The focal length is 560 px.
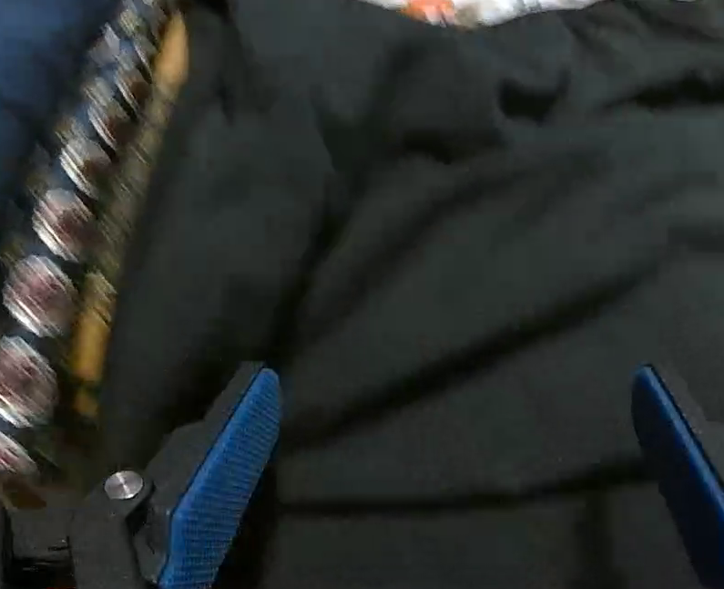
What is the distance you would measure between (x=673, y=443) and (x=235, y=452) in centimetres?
7.9

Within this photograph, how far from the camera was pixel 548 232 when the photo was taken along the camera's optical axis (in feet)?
0.588

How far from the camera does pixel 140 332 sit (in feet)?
0.409

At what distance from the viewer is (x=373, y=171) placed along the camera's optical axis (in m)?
0.186

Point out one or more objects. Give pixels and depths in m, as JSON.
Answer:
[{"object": "black garment", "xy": [561, 211], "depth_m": 0.184}]

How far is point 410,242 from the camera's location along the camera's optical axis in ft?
0.559

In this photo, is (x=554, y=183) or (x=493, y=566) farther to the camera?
(x=554, y=183)

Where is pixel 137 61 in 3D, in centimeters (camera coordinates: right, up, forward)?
(-7.7, 7.4, 16.6)

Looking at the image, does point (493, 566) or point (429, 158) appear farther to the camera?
point (429, 158)

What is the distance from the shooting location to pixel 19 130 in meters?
0.118

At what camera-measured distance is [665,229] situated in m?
0.179

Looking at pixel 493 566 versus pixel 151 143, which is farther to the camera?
pixel 151 143

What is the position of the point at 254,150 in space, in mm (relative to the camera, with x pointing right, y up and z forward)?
(-32, 41, 159)

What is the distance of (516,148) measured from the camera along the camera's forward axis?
198mm

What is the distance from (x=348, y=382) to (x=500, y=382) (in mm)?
41

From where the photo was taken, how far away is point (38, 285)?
0.111 metres

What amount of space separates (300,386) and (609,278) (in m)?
0.103

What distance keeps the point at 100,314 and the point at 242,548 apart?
0.066 meters
